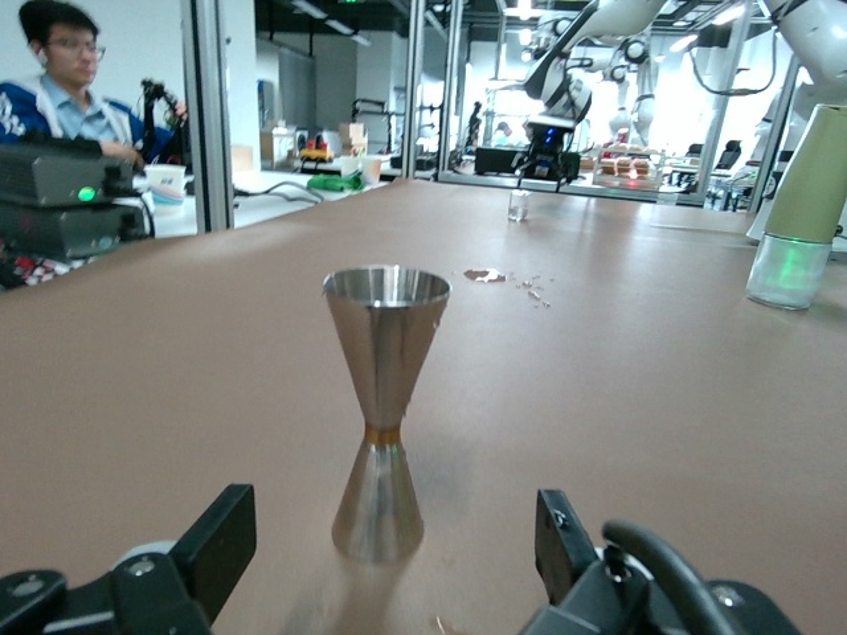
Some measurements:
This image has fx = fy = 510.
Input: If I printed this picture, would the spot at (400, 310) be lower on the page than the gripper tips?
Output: no
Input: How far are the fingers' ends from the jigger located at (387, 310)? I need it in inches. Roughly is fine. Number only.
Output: 3
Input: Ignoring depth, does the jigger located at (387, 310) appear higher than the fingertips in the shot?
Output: yes
